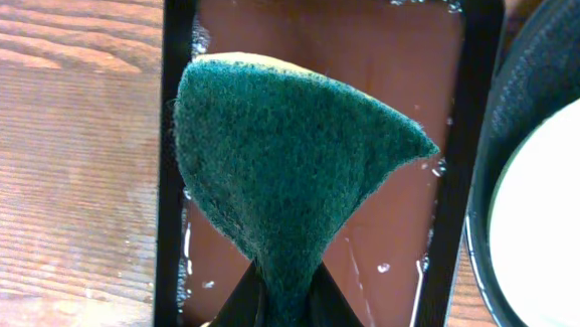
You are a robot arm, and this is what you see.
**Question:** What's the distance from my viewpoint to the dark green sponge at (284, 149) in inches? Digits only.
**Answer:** 3.0

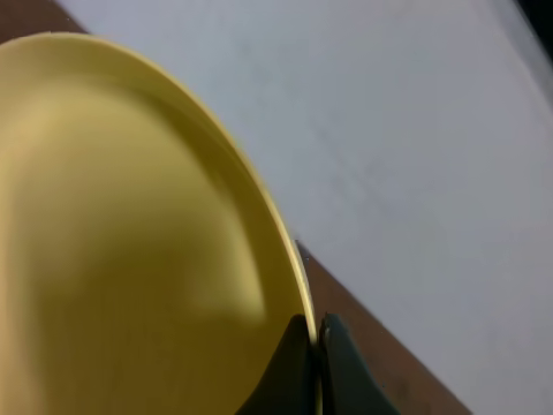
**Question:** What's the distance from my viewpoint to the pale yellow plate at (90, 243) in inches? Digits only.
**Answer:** 5.2

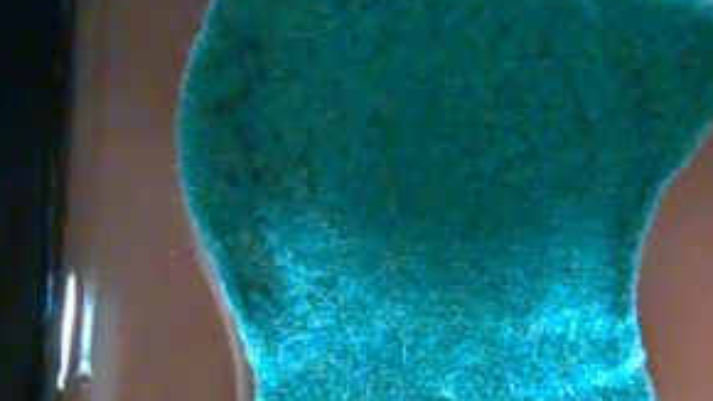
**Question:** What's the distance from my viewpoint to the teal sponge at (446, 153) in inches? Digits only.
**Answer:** 4.1

